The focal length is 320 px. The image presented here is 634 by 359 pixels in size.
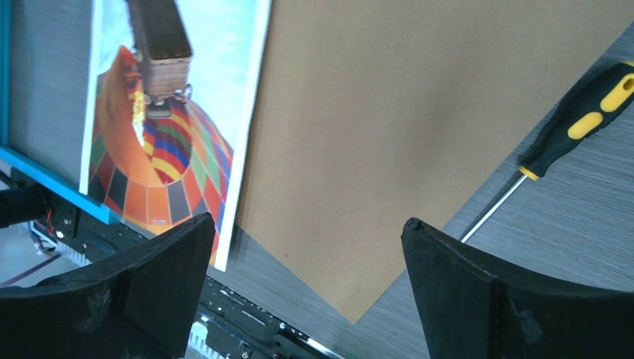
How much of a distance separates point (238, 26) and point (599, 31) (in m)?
0.314

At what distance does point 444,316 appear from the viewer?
10.2cm

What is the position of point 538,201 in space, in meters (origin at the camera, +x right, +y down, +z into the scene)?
(0.200, 0.016, 0.284)

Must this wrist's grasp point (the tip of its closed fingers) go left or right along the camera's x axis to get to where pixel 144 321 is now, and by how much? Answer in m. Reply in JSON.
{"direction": "left", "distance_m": 0.044}

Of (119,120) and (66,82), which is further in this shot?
(66,82)

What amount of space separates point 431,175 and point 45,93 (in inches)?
25.19

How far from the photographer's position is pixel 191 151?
0.412 metres

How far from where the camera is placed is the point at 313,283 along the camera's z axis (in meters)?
0.385

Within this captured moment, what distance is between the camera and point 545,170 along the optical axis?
0.265 m

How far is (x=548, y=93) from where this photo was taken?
0.827 ft

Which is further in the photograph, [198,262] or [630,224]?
[630,224]

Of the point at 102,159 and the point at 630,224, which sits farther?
the point at 102,159

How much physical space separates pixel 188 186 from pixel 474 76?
0.350 metres

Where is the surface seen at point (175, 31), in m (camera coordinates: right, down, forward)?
(-0.166, -0.183, 0.386)

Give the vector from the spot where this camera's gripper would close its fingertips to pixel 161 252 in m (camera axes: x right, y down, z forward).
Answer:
(-0.044, 0.003, -0.050)

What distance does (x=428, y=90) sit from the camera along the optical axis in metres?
0.287

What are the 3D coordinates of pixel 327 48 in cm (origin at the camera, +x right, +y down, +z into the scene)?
(1.3, -13.1, 31.2)

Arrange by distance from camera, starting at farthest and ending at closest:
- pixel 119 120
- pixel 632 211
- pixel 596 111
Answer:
pixel 119 120 > pixel 632 211 > pixel 596 111

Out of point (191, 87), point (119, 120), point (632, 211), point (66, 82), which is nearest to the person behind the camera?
point (632, 211)

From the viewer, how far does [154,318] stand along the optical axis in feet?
0.313

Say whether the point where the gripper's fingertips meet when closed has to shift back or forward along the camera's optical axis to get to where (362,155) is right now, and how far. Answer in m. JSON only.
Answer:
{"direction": "forward", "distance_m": 0.176}

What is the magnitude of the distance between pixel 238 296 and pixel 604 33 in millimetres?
459

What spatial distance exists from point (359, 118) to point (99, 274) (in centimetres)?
27.1

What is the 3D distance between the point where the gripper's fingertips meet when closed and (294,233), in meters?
0.236

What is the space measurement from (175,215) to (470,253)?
16.45 inches

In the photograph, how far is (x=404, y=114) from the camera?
0.300 m

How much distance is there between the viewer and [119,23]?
426 millimetres
